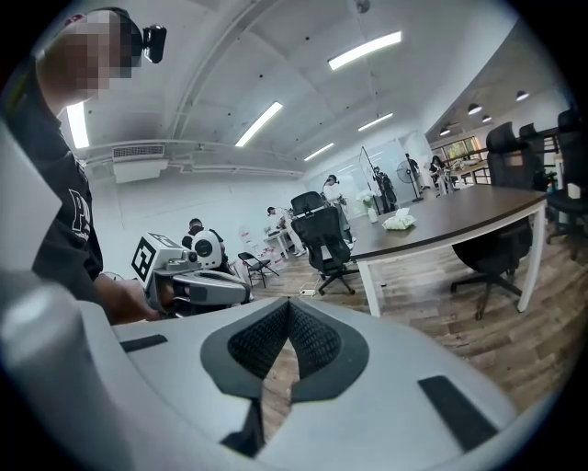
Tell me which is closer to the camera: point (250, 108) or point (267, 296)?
point (267, 296)

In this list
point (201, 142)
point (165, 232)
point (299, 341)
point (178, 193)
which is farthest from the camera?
point (178, 193)

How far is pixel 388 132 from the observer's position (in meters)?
3.954

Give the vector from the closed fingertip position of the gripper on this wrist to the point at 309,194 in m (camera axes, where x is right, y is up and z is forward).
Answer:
(0.176, 0.411, 1.211)

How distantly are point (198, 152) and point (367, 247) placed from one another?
12.860 feet

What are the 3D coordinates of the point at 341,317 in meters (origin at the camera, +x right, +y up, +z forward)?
(0.029, -0.050, 0.070)

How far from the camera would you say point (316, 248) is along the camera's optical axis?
1547mm

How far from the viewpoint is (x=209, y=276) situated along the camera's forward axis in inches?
7.97

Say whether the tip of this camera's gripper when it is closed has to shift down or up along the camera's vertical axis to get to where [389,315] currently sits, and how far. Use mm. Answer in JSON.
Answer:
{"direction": "down", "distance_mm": 677}

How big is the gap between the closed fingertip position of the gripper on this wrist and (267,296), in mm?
2360

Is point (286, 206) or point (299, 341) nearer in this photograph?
point (299, 341)

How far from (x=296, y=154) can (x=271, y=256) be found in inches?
175.95

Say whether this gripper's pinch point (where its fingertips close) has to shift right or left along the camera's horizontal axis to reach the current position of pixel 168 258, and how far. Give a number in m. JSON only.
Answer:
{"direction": "left", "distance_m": 0.184}

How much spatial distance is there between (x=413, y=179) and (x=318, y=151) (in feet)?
12.105

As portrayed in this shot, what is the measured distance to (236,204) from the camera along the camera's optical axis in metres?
3.649

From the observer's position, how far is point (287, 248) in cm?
419.8

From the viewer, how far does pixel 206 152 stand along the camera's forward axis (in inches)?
114.28

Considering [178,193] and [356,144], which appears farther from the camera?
[356,144]

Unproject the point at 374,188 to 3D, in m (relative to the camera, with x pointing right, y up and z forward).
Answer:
(2.011, 1.050, 3.001)

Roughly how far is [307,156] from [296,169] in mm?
918

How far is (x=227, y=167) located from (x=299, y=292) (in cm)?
330.1

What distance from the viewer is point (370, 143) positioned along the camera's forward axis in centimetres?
445.5

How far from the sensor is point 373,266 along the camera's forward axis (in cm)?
170.5

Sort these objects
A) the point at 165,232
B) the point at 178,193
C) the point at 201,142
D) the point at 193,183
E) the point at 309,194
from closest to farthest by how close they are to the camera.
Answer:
the point at 309,194 → the point at 201,142 → the point at 165,232 → the point at 178,193 → the point at 193,183

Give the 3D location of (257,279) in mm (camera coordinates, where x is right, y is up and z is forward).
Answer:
(-757, -1066, 2937)

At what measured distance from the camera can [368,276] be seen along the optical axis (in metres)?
0.678

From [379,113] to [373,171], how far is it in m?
3.095
